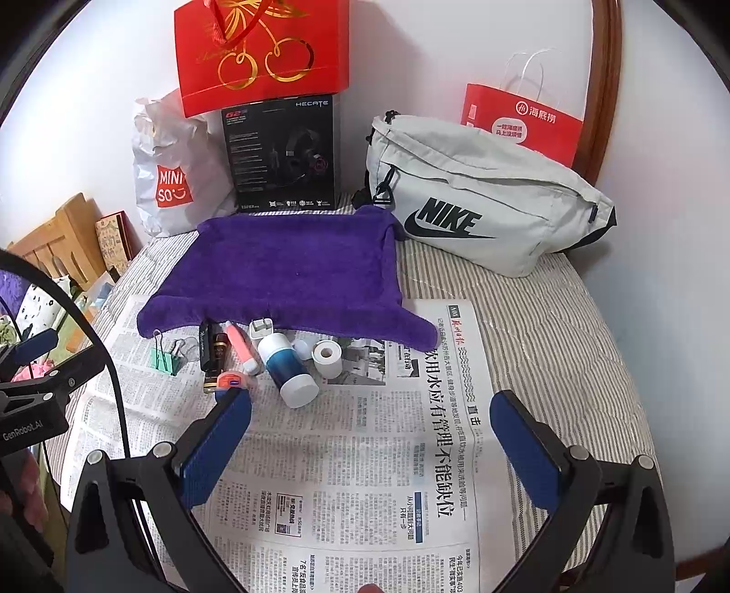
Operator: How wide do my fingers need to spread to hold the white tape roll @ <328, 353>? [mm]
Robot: 28 millimeters
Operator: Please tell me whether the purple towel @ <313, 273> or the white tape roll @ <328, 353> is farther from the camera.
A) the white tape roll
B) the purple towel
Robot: B) the purple towel
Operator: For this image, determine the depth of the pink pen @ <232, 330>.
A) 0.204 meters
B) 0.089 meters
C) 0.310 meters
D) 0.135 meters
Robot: C) 0.310 meters
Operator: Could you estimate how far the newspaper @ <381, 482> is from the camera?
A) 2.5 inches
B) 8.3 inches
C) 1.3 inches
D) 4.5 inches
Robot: B) 8.3 inches
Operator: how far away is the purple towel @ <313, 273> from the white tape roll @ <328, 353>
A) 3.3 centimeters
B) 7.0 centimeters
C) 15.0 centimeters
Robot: C) 15.0 centimeters
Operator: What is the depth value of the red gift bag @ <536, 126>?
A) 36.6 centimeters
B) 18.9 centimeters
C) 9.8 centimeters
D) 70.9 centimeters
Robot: A) 36.6 centimeters
